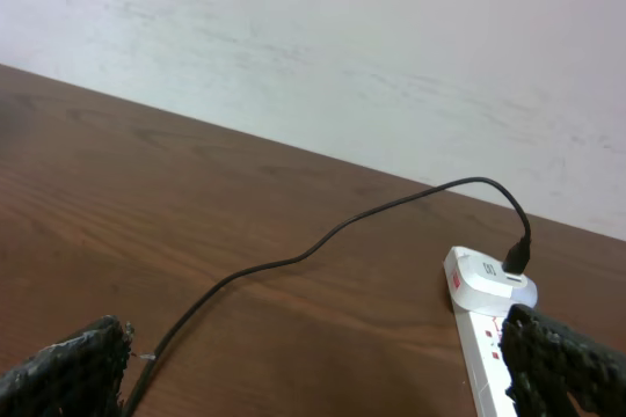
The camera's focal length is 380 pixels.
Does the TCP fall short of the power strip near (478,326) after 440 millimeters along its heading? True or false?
false
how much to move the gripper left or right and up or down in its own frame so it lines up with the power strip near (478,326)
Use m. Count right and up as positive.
(+0.148, -0.155)
